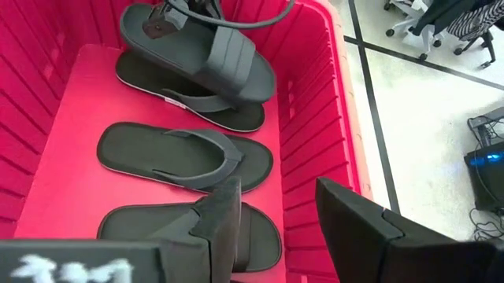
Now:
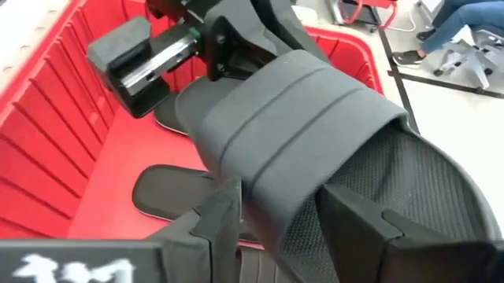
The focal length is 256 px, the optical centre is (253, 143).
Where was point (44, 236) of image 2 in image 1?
[6, 191]
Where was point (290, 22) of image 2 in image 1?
out of view
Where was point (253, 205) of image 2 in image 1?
moved
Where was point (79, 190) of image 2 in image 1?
[39, 146]
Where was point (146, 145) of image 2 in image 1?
[108, 102]
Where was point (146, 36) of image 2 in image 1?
out of view
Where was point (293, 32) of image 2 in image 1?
out of view
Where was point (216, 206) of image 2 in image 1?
on the gripper
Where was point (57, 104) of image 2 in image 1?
[5, 53]
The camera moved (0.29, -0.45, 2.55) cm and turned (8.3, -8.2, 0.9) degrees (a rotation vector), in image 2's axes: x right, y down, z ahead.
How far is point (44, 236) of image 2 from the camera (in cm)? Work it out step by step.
Same point in image 1: (6, 191)
Lens distortion: small
Without the rotation = (6, 191) rotated by (-8.3, 8.2, -0.9) degrees = (62, 226)
Disparity in x = 62 - 44 = 18 px
Pixels from centre = 62 - 253 = -191 px
Depth = (focal length * move right - pixels from centre * move ahead) / disparity = (256 * 0.29 - (-191) * 2.55) / 18 = (74.24 - (-487.05)) / 18 = 561.29 / 18 = 31.2 cm
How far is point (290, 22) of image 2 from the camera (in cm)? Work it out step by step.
Same point in image 1: out of view, so can't triangulate
Depth by eye: about 16.6 cm
